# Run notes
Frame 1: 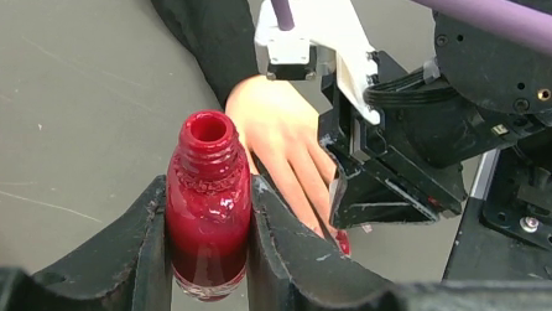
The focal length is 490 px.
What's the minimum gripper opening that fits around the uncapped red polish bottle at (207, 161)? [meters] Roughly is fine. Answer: 0.02 metres.
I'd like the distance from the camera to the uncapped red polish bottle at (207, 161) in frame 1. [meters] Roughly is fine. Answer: 0.10 metres.
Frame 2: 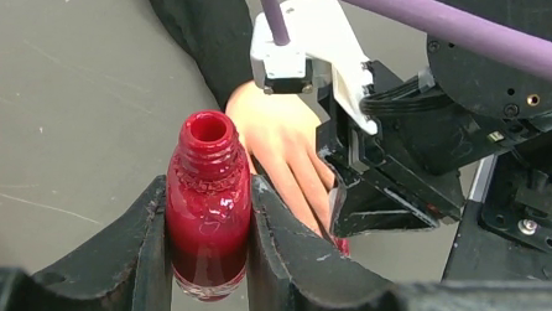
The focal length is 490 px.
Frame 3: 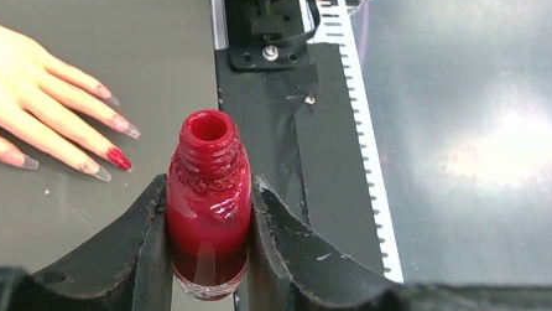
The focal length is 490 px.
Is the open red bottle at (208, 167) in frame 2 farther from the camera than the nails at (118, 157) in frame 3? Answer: No.
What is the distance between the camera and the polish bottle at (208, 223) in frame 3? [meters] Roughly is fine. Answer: 0.10 metres.
